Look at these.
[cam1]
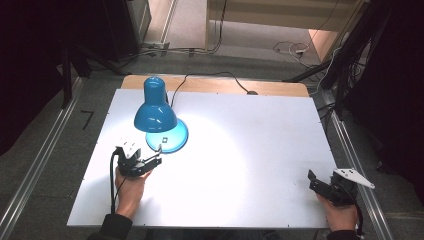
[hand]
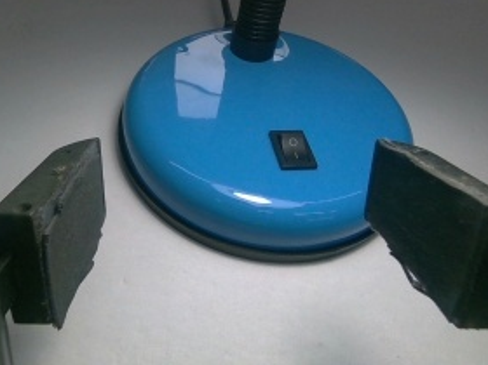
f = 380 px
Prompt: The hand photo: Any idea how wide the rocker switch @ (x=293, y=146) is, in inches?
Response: Just about 0.6 inches.

